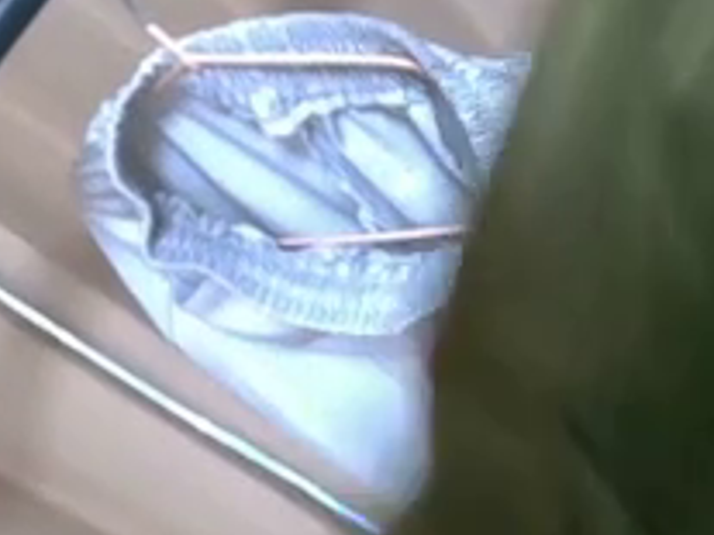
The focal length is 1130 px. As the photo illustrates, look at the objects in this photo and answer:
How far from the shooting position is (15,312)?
782mm

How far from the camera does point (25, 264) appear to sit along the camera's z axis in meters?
0.774

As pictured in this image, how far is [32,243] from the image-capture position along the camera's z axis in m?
0.771

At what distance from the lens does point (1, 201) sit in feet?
2.459

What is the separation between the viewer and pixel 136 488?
887 mm

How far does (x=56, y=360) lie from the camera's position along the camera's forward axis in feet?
2.675
